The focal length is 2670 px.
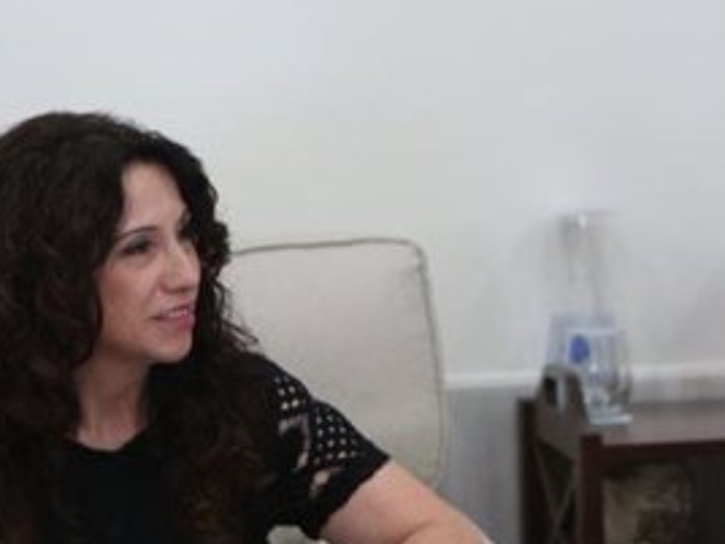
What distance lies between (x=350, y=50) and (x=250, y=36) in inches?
5.2

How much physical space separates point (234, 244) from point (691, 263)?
0.72 m

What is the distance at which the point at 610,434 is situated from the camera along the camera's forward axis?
324 cm

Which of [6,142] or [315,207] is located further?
[315,207]

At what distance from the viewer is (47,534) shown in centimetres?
264

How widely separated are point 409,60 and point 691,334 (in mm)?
532

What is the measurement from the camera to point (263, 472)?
2710mm

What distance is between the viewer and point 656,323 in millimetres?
3596

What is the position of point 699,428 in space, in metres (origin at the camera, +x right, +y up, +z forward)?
(0.42, -0.19, 3.29)

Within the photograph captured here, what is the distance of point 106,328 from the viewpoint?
2675 mm

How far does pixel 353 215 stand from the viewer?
3.53m

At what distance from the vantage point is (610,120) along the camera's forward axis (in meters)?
3.56

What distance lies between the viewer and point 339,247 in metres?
3.17

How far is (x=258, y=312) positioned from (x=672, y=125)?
2.52 feet

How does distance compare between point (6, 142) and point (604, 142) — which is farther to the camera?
point (604, 142)

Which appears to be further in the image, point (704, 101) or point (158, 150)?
point (704, 101)

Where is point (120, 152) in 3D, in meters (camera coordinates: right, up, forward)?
(-0.24, 0.12, 2.69)

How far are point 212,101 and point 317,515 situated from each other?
2.86ft

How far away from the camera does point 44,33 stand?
344 centimetres

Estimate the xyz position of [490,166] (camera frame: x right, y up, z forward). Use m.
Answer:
(0.17, 0.14, 3.54)

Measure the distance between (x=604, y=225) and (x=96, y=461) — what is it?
109cm
